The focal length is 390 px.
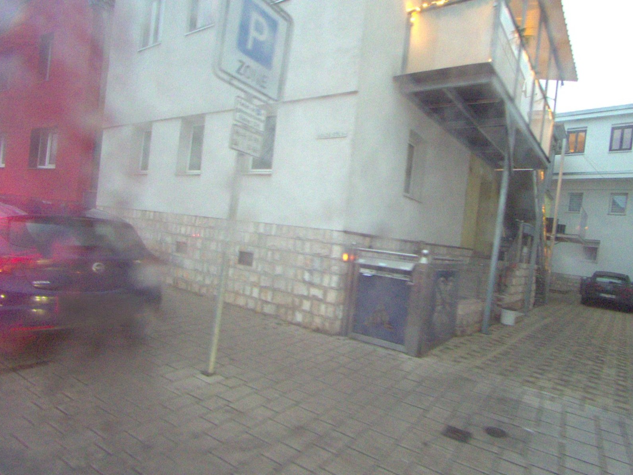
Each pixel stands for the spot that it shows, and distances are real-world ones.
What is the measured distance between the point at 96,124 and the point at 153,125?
3.39 m

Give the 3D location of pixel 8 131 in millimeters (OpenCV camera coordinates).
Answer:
(-10216, -3374, 13705)

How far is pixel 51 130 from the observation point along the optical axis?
12590 millimetres

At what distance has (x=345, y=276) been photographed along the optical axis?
5.70m

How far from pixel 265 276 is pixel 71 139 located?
8.37 metres

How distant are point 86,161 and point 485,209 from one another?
11.3 metres

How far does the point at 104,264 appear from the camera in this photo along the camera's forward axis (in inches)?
159

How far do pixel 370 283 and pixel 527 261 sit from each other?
24.1ft

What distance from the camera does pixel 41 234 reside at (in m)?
3.85

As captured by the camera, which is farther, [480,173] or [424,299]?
[480,173]

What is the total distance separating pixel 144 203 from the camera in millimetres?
9030

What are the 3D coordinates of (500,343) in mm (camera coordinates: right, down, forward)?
(3182, 1758, 6521)

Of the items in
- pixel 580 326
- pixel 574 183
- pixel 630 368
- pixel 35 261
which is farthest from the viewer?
pixel 574 183

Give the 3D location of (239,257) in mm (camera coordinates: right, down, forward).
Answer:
(-1365, 355, 7026)

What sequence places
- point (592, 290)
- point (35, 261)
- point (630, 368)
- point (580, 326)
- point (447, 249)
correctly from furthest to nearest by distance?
point (592, 290), point (580, 326), point (447, 249), point (630, 368), point (35, 261)

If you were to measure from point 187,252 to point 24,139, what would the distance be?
8.97 meters

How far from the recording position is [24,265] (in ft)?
11.9

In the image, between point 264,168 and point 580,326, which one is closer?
point 264,168

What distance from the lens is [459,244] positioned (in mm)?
9458

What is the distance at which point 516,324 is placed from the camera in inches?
330

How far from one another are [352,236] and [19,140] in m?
12.9

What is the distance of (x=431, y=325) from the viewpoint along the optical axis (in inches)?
210

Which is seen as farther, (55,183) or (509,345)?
(55,183)
